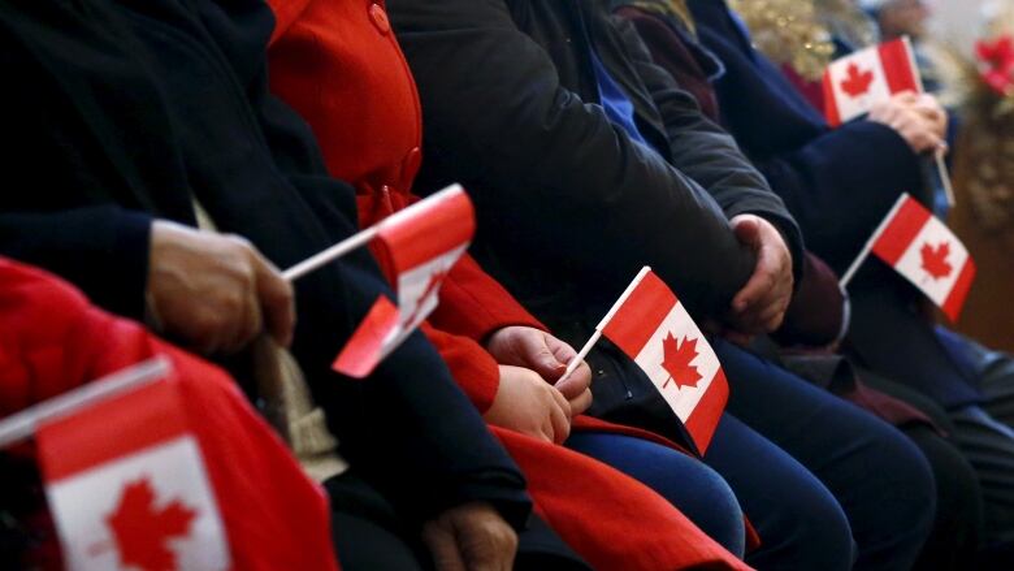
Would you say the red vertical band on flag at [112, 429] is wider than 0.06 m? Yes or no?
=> no
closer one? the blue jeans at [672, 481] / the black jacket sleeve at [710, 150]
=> the blue jeans
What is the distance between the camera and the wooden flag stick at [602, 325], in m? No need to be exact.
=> approx. 1.8 m
